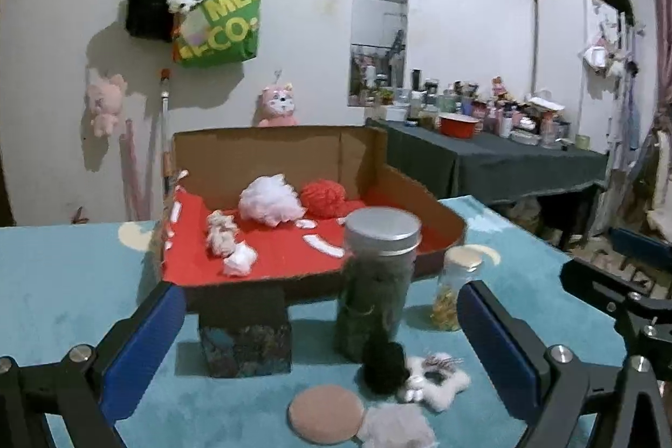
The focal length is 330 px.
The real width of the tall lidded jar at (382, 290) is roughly 5.1 cm.
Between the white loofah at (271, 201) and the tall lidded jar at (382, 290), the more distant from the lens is the white loofah.
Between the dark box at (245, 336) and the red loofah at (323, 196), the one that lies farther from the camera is the red loofah.
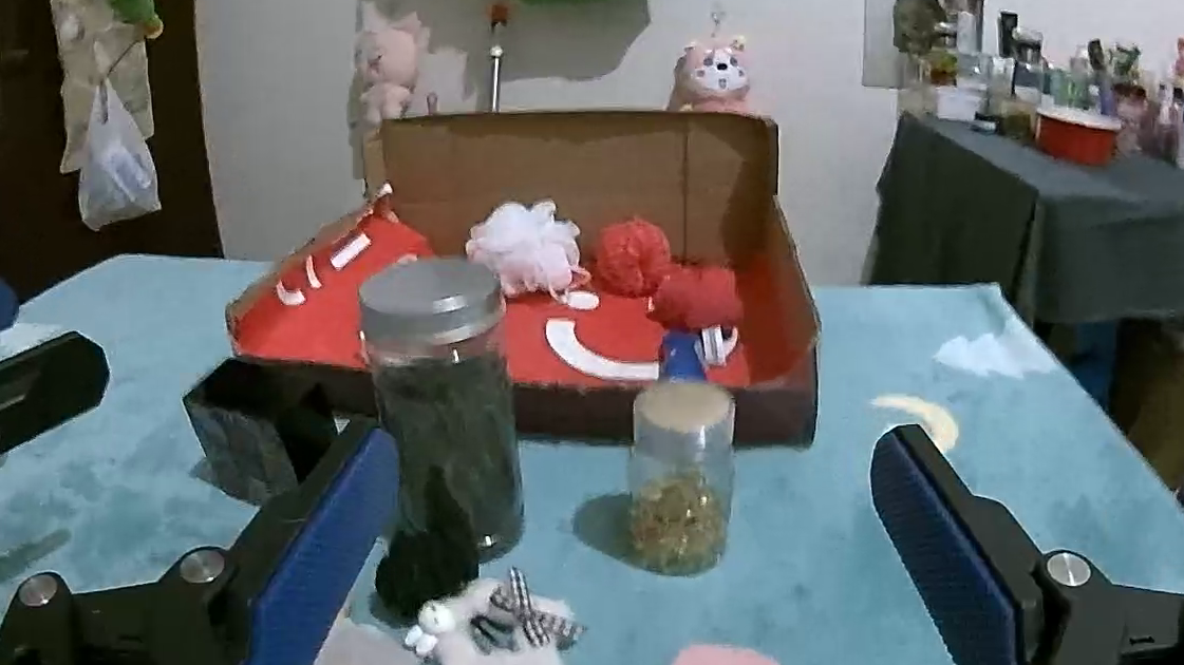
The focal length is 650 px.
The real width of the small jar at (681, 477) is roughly 4.2 cm.
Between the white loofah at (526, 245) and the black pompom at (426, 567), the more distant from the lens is the white loofah.
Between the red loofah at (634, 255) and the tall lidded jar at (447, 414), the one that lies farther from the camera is the red loofah.
